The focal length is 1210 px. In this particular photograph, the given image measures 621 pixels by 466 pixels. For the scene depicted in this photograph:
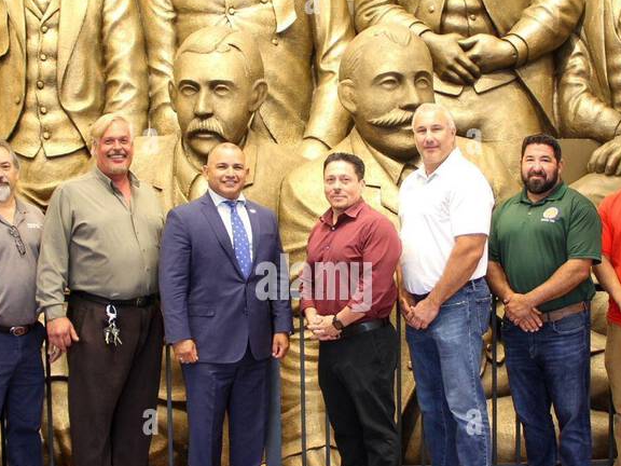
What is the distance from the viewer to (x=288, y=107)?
310 inches

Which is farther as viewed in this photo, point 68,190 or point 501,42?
point 501,42

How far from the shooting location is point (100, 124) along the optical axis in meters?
5.66

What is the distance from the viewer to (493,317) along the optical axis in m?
5.76

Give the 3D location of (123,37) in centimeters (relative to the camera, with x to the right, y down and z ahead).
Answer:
(-122, -127, 806)

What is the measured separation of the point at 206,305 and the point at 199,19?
339 cm

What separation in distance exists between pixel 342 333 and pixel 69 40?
3941 mm

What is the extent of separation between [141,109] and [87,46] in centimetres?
54

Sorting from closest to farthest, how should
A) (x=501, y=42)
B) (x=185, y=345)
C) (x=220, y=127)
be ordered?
(x=185, y=345) < (x=220, y=127) < (x=501, y=42)

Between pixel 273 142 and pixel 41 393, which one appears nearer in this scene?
pixel 41 393

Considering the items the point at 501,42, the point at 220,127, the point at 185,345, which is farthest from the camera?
the point at 501,42

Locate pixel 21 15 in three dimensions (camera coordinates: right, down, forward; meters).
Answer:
(-1.89, -1.41, 8.08)

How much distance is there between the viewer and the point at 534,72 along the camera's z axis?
26.4 ft

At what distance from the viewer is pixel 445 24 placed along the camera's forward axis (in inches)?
316

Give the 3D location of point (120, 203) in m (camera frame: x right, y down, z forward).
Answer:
(-0.79, -0.12, 5.03)

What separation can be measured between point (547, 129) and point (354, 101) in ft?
6.66

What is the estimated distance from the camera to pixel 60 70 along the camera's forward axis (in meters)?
8.07

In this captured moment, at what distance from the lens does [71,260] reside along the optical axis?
4.97m

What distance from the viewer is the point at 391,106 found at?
6.46 meters

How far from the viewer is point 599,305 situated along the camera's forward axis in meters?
7.15

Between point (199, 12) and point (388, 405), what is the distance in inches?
149

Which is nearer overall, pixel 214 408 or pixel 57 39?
pixel 214 408

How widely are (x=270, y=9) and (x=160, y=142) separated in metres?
1.15
